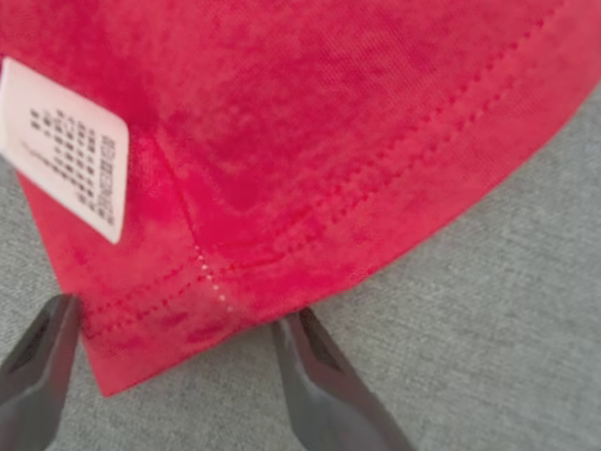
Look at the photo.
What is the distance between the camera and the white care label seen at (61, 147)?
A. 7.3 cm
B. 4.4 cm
A. 7.3 cm
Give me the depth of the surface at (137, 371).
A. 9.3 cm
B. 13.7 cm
A. 9.3 cm
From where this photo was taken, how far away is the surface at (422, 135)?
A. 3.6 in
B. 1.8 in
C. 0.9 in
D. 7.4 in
A. 3.6 in
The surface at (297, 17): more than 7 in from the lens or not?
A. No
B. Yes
A. No
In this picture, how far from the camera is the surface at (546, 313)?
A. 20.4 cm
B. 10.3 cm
B. 10.3 cm
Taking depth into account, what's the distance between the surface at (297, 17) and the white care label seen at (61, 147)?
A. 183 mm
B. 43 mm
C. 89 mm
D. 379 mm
B. 43 mm
